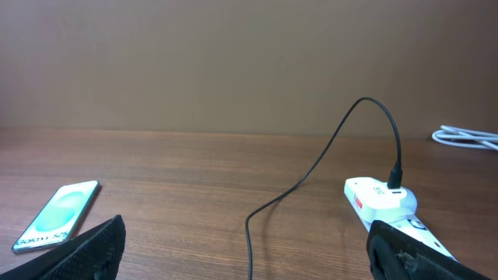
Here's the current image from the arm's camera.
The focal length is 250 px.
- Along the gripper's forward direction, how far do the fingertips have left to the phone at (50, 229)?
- 0.194 meters
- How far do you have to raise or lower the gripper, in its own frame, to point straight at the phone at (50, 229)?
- Down by 0.191 meters
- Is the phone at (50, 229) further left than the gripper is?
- Yes
